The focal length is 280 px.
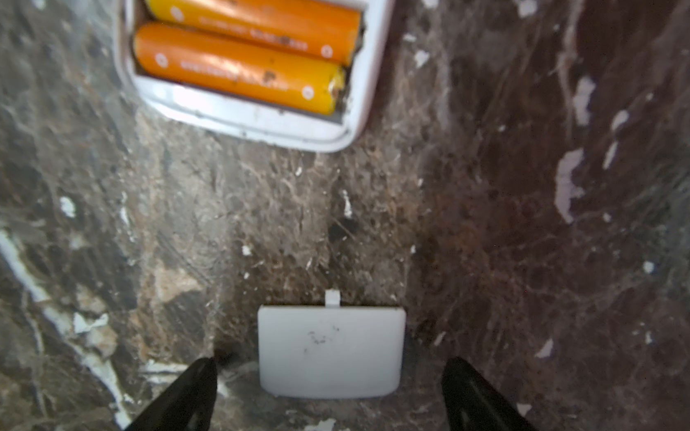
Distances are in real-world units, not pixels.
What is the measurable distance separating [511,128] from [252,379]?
0.379 feet

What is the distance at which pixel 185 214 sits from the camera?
8.0 cm

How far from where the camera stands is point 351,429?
0.367 ft

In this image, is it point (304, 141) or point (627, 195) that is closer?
point (304, 141)

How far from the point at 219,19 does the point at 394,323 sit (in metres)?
0.091

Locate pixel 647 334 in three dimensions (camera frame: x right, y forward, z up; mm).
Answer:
(109, 107, -40)

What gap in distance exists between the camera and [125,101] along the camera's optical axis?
0.228 ft

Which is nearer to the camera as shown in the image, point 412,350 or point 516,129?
point 516,129

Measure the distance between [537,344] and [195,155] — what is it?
0.130m

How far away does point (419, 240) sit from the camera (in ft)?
0.291

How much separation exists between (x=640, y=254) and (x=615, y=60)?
5.9cm

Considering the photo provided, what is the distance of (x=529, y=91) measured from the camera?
0.255 ft

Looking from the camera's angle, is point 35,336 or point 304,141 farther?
point 35,336

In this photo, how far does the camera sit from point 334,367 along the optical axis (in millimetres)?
94

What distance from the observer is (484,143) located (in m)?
0.081

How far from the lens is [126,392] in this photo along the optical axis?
98mm

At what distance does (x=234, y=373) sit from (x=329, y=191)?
73 mm

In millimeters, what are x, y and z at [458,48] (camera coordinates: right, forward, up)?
(29, 73, 40)

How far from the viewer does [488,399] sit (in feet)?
0.240

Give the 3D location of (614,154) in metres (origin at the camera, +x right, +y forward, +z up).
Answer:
(0.077, 0.085, 0.017)

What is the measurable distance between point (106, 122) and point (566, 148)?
0.420ft
